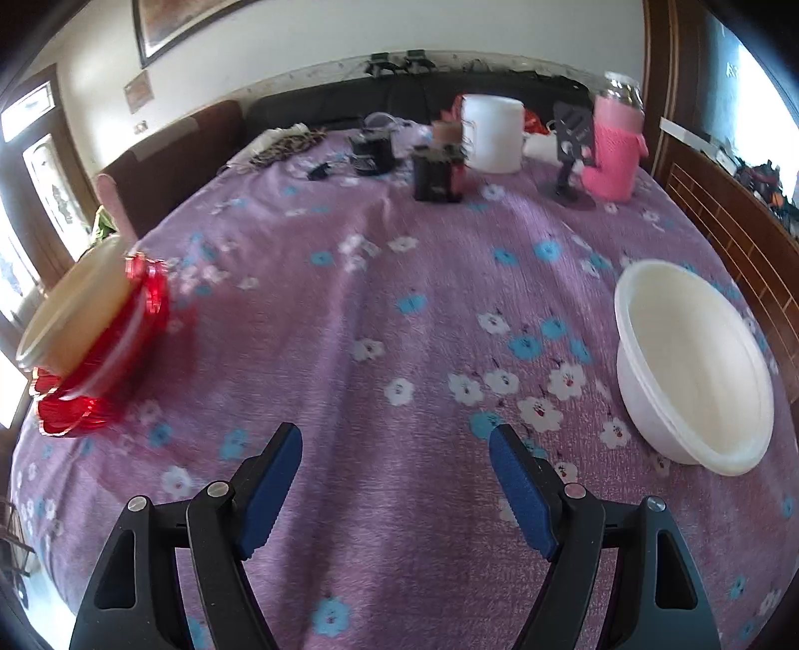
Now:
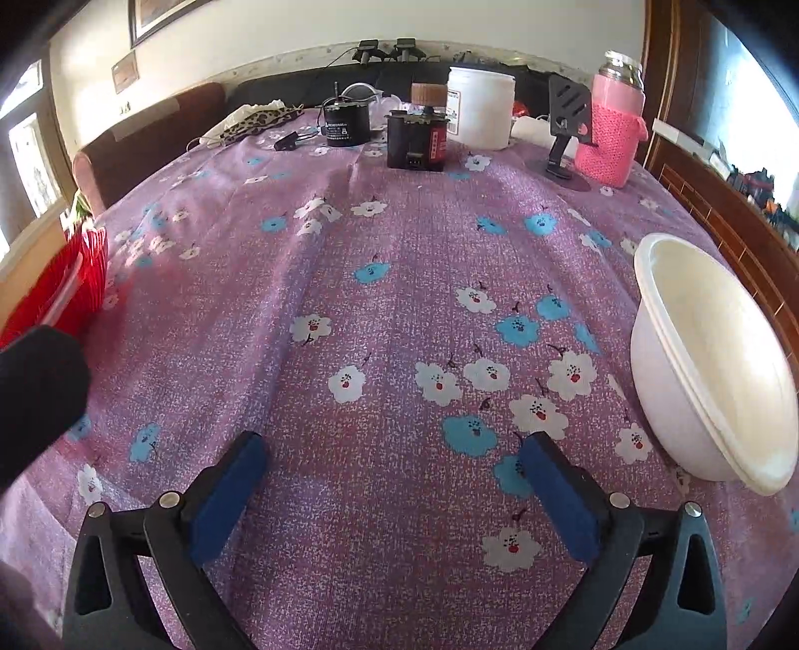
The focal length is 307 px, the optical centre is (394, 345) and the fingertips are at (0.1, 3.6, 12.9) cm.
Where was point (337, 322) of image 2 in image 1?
[388, 344]
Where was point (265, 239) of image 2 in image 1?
[317, 272]
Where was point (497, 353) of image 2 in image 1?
[509, 365]
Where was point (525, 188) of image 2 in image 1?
[534, 216]
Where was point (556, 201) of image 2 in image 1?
[560, 228]
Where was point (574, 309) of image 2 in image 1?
[572, 327]
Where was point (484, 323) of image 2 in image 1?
[500, 342]
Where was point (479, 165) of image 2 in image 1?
[494, 195]
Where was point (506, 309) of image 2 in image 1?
[517, 330]
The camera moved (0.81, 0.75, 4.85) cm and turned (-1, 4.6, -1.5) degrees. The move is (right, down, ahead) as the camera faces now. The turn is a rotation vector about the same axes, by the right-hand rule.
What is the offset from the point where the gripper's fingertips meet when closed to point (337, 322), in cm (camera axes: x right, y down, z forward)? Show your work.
Match in image 1: (388, 344)
Lens distortion: small
Without the rotation = (388, 344) rotated by (1, -4.6, 1.5) degrees = (363, 338)
Shift in x = 363 − 337 = 26 px
Pixels from centre = 363 − 394 = -31 px
Depth = (focal length × move right − pixels from centre × move ahead) / shift = (307 × 0.81 − (-31) × 4.85) / 26 = (248.67 − (-150.35)) / 26 = 399.02 / 26 = 15.3 cm
Right of the camera = (x − centre x) × depth / focal length = (337 − 394) × 15.3 / 307 = -2.8 cm
Down from the camera = (y − centre y) × depth / focal length = (322 − 345) × 15.3 / 307 = -1.1 cm
Offset = (right, down, depth) − fingertips = (-2.8, -1.1, 15.3) − (0.1, 3.6, 12.9) = (-2.9, -4.7, 2.4) cm
Between the fingers? no
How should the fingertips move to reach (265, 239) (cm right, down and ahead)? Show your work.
Match in image 1: (317, 272)
Lens distortion: too large to triangulate
Depth by eye ≈ 19.7 cm
Right of the camera ≈ -9.3 cm
Down from the camera ≈ -7.6 cm
Offset = (right, down, depth) − fingertips = (-9.3, -7.6, 19.7) − (0.1, 3.6, 12.9) = (-9.4, -11.2, 6.8) cm
Between the fingers? no
